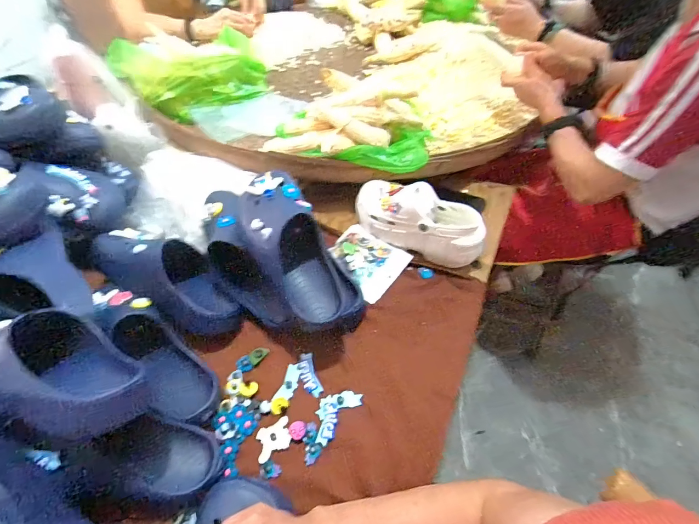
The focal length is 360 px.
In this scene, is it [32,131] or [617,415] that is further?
[617,415]

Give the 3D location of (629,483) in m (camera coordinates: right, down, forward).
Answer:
(0.272, 0.216, 0.347)

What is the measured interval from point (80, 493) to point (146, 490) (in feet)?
0.204

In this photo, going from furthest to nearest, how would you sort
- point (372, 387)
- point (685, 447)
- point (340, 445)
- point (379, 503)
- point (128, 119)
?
point (685, 447), point (128, 119), point (372, 387), point (340, 445), point (379, 503)

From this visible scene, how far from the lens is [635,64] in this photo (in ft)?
2.384

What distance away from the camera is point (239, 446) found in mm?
472

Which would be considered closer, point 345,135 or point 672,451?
point 345,135

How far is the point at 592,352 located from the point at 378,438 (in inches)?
38.18

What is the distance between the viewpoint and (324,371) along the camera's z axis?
1.743 ft

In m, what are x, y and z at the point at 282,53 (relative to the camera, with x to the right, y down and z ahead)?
(-0.219, -0.678, 1.160)

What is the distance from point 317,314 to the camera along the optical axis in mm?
489

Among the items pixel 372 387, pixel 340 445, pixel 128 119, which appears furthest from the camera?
pixel 128 119

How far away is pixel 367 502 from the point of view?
385 millimetres

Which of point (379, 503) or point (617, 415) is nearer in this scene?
point (379, 503)

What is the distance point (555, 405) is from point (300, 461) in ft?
3.189

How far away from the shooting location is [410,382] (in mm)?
527

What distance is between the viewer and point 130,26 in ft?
3.738

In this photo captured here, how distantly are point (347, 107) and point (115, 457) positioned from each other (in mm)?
662

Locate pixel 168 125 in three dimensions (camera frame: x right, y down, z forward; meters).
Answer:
(-0.386, -0.292, 0.760)

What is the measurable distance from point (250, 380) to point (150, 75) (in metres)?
0.778

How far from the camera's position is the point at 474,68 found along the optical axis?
1037 millimetres

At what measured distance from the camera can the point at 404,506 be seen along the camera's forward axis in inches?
15.02

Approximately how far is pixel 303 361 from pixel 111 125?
61.7 cm
